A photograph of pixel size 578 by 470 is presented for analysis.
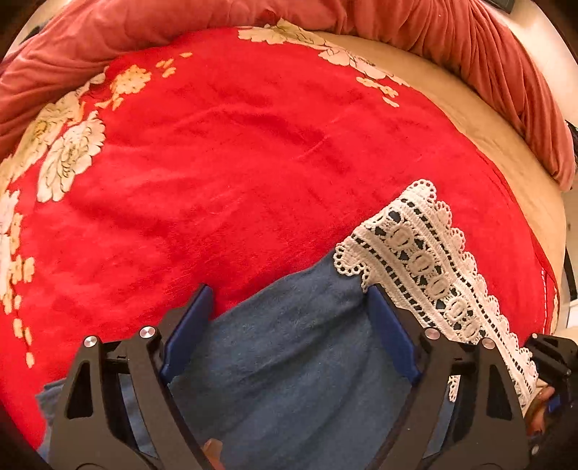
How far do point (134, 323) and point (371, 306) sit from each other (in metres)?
0.12

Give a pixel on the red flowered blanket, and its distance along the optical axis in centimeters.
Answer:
(235, 152), 14.3 centimeters

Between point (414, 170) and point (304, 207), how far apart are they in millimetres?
91

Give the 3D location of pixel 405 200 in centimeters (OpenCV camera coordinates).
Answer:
(5.8, -1.6, 10.0)

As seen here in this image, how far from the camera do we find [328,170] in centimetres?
13.8

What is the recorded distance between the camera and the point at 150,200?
0.12 metres

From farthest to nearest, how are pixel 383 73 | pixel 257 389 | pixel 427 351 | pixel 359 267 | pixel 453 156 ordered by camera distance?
1. pixel 383 73
2. pixel 453 156
3. pixel 359 267
4. pixel 257 389
5. pixel 427 351

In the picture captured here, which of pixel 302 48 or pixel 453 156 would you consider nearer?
pixel 453 156

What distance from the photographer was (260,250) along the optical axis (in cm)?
11.6

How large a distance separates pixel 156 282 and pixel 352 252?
0.345ft

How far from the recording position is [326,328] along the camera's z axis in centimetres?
9.3

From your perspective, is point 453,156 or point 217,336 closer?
point 217,336

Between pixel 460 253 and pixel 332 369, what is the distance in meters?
0.09

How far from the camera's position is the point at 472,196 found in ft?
0.44

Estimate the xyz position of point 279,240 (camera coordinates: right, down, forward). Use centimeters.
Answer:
(-0.5, 0.5, 11.9)

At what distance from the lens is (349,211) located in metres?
0.13

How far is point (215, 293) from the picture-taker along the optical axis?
10.7 centimetres

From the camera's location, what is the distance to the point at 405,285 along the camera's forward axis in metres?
0.10
